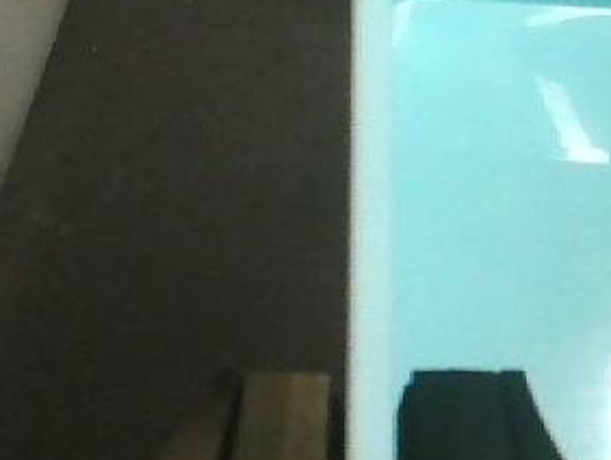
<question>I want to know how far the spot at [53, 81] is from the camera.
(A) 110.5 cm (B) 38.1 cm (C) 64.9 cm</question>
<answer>(C) 64.9 cm</answer>
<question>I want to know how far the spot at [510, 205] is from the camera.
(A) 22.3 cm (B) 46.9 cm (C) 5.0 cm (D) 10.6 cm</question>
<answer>(A) 22.3 cm</answer>
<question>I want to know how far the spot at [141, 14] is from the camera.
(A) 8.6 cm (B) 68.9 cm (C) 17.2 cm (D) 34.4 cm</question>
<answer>(B) 68.9 cm</answer>
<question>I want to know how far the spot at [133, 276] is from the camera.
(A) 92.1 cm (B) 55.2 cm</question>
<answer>(B) 55.2 cm</answer>
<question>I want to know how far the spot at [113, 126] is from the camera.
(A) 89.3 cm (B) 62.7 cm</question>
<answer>(B) 62.7 cm</answer>
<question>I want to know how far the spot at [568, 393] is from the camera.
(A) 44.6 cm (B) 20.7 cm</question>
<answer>(B) 20.7 cm</answer>
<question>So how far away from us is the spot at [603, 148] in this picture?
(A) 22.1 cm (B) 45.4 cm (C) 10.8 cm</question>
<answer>(A) 22.1 cm</answer>
